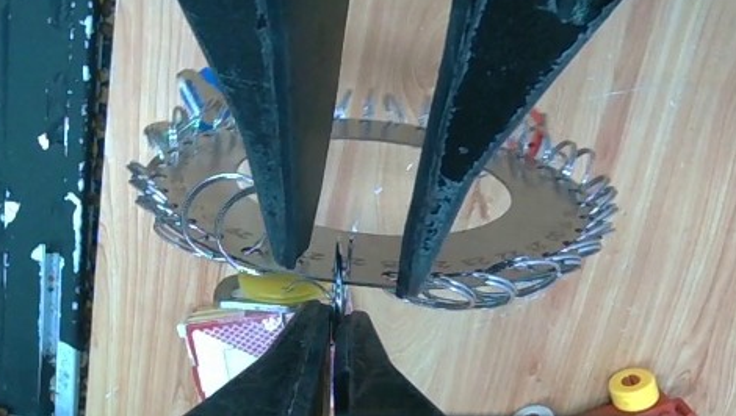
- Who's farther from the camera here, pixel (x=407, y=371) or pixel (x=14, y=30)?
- pixel (x=407, y=371)
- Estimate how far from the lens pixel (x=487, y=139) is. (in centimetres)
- 9.7cm
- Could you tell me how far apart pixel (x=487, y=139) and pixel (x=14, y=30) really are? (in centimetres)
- 31.5cm
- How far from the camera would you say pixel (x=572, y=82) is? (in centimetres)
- 36.1cm
